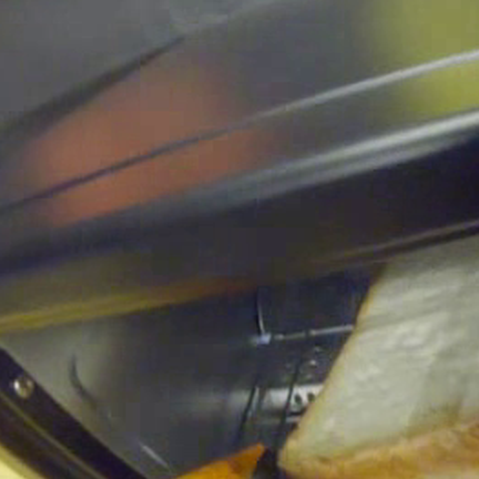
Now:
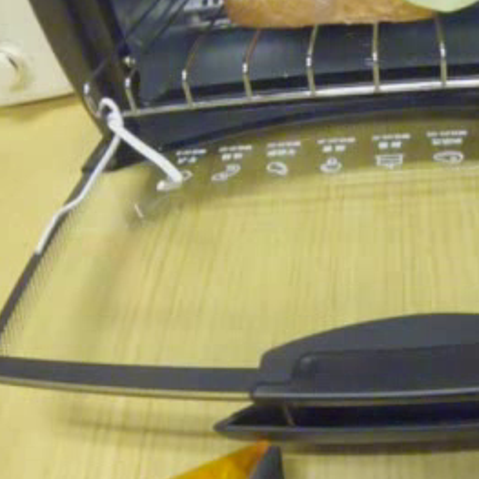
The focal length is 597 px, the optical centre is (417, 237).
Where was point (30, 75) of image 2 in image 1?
hidden
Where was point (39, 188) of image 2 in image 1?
out of view
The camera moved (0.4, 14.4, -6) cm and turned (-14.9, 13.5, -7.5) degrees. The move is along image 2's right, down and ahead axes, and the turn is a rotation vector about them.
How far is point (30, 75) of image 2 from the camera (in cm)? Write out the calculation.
Match in image 1: hidden, so can't triangulate
Depth by eye: about 27.4 cm
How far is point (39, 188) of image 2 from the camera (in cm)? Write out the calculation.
Match in image 1: out of view, so can't triangulate
Depth by eye: about 24.4 cm
